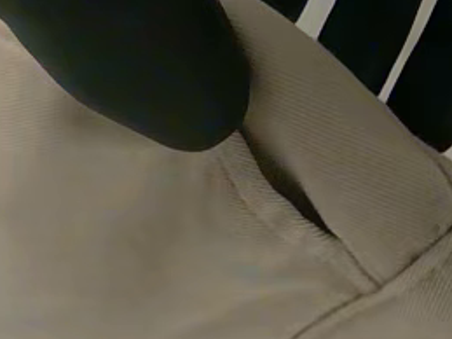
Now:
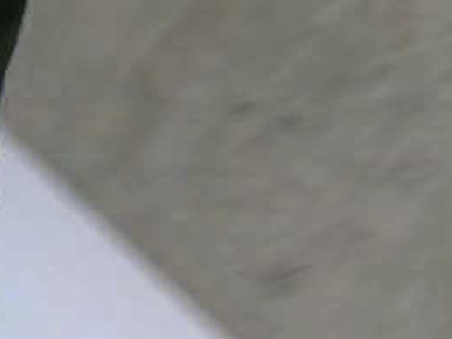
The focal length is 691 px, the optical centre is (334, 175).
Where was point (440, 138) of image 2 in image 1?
out of view
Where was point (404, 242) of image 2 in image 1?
out of view
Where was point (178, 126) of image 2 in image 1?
hidden
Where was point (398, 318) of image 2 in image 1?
out of view
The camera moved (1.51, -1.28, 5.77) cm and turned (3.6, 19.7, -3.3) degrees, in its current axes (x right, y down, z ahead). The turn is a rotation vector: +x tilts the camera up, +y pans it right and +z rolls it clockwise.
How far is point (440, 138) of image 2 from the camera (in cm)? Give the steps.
Match in image 1: out of view, so can't triangulate
Depth ≈ 53.3 cm
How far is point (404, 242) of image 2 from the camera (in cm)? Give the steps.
Match in image 1: out of view, so can't triangulate
Depth ≈ 54.0 cm
